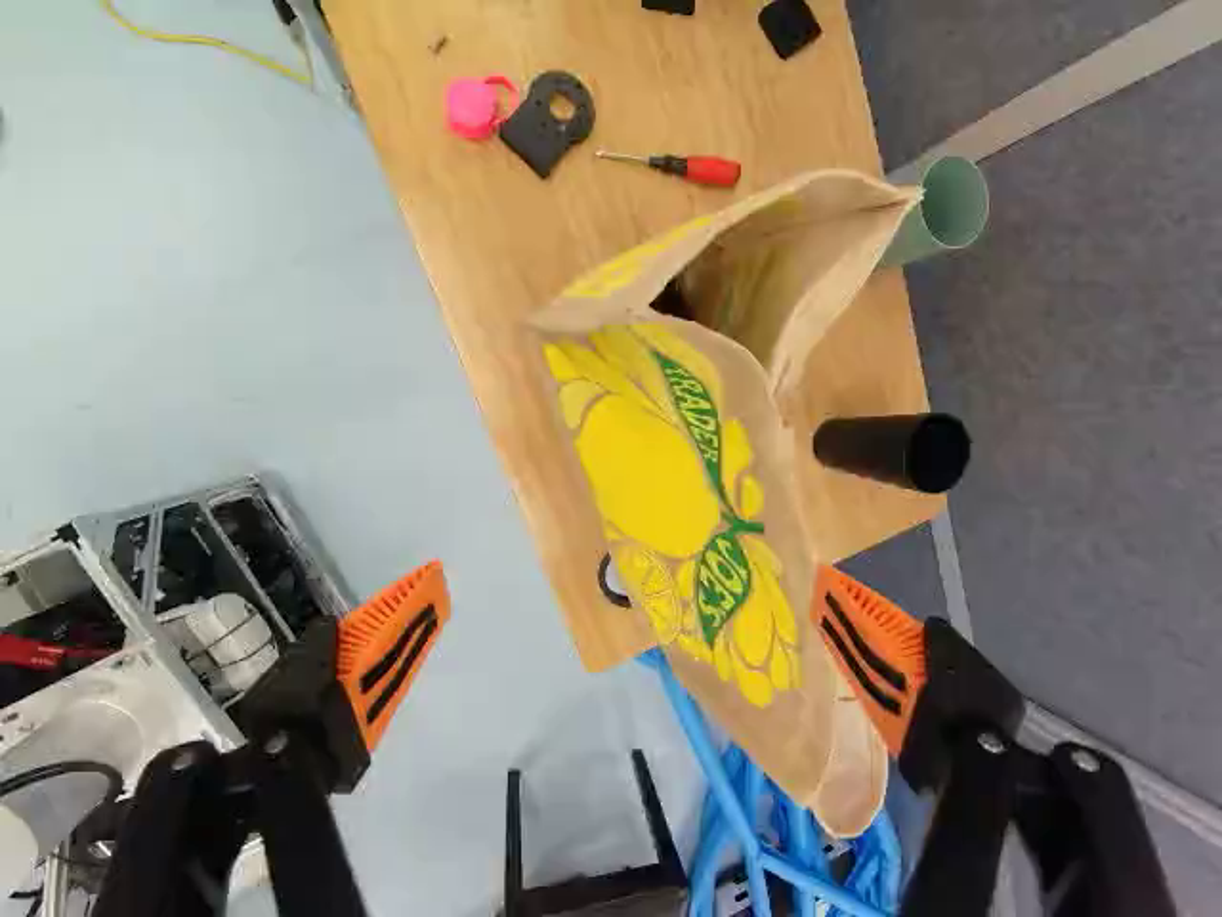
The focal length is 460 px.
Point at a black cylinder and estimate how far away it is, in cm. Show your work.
Location: (923, 459)
Endpoints: (892, 415), (892, 484)
Size in the image = 484 - 415 = 69 px
Actual size ≈ 7.7 cm
Distance = focal length · actual size / size in the image = 460 · 7.7 / 69 = 51.3 cm
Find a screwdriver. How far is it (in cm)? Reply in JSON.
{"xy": [707, 170], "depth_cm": 54.0}
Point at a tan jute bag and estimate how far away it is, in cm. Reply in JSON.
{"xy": [669, 415], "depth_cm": 38.6}
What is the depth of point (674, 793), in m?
1.499
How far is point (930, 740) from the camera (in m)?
0.111
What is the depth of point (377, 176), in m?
1.060
